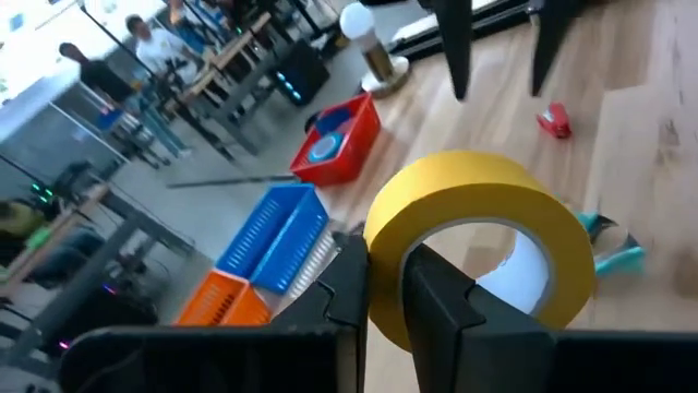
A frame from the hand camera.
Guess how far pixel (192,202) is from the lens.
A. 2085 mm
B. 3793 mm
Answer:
B
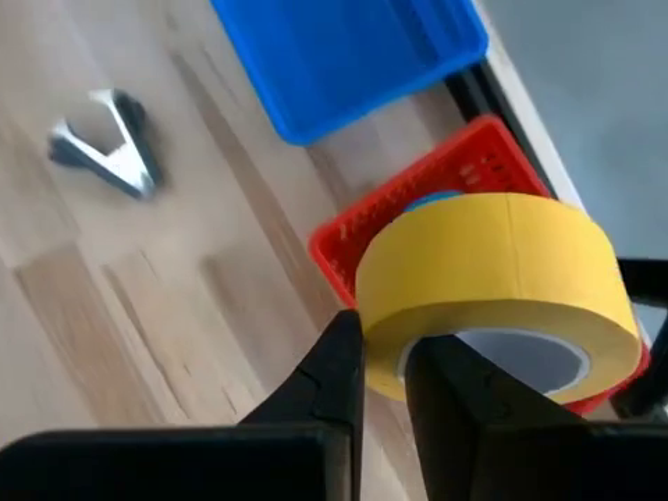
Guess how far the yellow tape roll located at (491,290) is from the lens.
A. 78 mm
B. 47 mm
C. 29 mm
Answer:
A
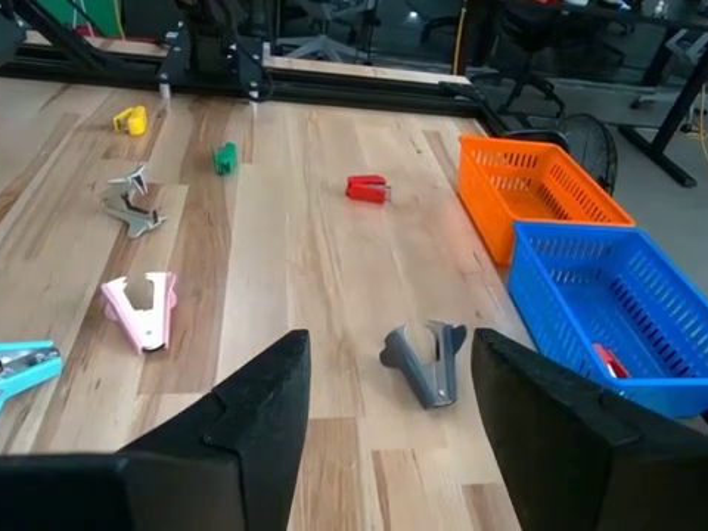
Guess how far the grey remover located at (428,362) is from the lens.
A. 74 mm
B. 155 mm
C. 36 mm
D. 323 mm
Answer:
D
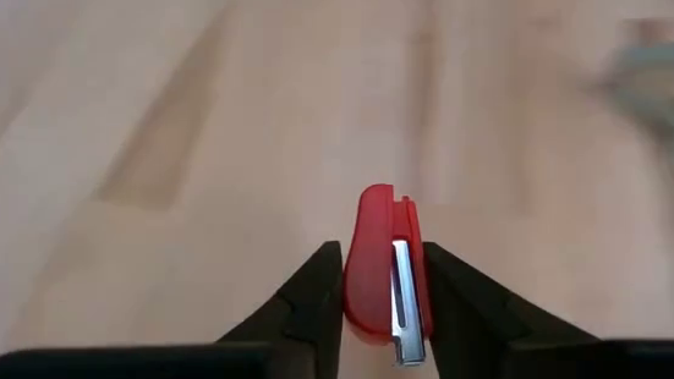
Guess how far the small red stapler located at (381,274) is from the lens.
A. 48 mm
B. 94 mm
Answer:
B
